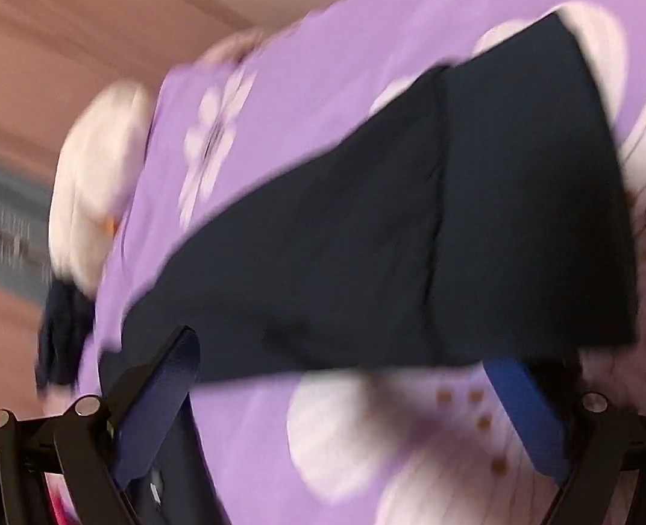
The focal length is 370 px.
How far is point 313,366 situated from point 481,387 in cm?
8.1

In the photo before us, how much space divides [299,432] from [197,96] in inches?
24.51

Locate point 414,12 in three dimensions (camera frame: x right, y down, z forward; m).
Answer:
(0.058, -0.161, 0.195)

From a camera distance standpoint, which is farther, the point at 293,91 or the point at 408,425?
the point at 293,91

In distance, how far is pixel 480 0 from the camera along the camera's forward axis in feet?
0.494

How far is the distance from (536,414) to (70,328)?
84.5 centimetres

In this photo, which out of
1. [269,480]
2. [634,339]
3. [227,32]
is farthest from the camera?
[227,32]

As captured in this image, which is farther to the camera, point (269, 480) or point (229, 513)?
point (229, 513)

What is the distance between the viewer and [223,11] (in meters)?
1.147

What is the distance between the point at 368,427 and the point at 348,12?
31.3 centimetres

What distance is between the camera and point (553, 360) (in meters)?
0.080

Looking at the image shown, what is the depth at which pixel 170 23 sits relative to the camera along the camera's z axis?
110.9 cm

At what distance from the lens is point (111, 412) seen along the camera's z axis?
73mm

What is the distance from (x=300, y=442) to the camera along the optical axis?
15.7cm

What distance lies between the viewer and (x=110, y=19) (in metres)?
0.987

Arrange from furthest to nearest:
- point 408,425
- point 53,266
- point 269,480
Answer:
point 53,266, point 269,480, point 408,425

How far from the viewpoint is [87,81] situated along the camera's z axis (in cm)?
104.7

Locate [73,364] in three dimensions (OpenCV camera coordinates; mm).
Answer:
(-564, 245, 680)

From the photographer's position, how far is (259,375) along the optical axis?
198 mm

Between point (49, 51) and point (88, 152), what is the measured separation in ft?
2.559

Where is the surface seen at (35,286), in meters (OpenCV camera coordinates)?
(-1.140, 0.129, 1.148)

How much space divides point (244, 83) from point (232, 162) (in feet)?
0.551
